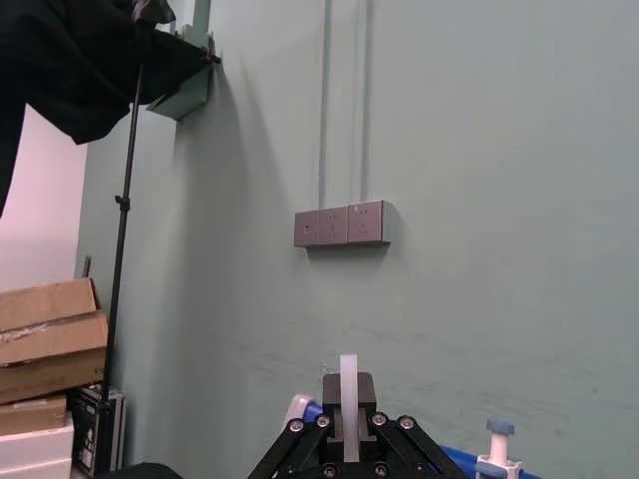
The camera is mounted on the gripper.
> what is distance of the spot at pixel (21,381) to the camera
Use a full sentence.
The spot at pixel (21,381) lies at roughly 1.52m from the camera.
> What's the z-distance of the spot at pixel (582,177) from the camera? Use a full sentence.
The distance from the camera to the spot at pixel (582,177) is 0.59m.
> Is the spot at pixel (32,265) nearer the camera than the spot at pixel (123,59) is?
no
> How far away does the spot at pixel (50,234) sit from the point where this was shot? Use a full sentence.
The depth at the spot at pixel (50,234) is 2.26m.
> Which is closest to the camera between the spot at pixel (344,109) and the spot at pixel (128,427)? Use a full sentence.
Of the spot at pixel (344,109) and the spot at pixel (128,427), the one in front from the camera's view is the spot at pixel (344,109).
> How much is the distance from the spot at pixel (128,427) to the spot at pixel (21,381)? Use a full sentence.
distance from the spot at pixel (128,427) to the spot at pixel (21,381) is roughly 0.44m
